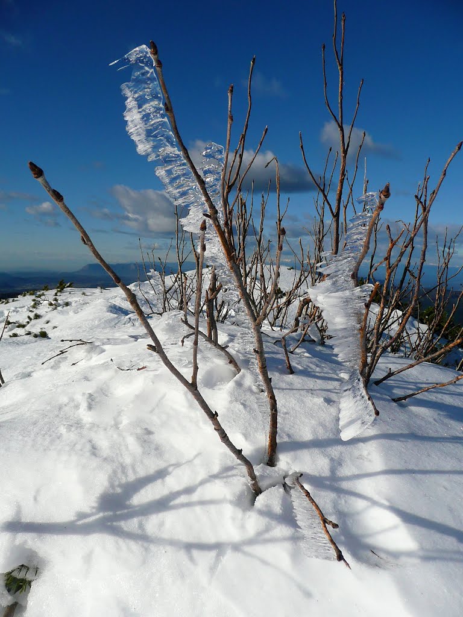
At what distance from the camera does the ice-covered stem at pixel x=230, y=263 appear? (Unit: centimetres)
44cm

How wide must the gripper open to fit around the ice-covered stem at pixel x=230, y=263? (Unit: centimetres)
1cm

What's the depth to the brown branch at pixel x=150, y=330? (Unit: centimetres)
43cm

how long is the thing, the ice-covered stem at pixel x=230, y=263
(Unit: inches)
19in

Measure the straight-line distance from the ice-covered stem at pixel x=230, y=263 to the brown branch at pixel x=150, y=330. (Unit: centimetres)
11cm

